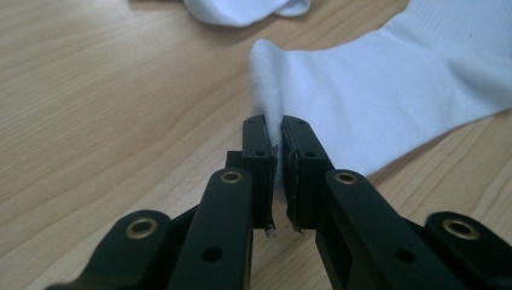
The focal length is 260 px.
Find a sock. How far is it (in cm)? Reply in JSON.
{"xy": [236, 13], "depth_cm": 18.2}
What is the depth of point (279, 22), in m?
0.19
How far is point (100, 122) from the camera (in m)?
0.15
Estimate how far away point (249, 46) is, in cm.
17.8
